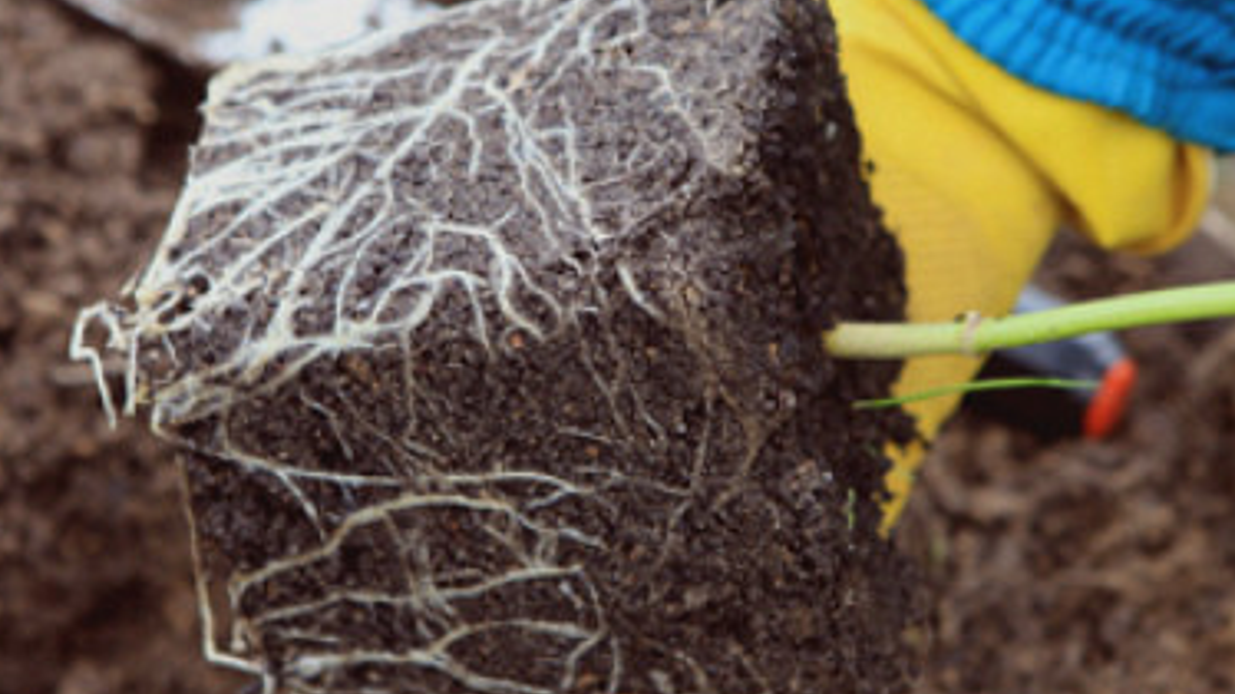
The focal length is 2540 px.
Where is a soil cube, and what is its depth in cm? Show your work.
Pixel: (543, 345)
Endpoints: (226, 649), (833, 67)
Apparent size = √((833 − 226)² + (649 − 67)²) = 841 px
Real size ≈ 12.0 cm
Depth = focal length × real size / apparent size = 2540 × 12.0 / 841 = 36.2 cm
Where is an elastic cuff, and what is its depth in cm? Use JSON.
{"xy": [1074, 1], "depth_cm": 39.0}
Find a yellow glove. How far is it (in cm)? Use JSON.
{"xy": [982, 166], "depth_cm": 40.2}
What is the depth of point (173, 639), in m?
0.476
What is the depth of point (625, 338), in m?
0.349
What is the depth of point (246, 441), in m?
0.363
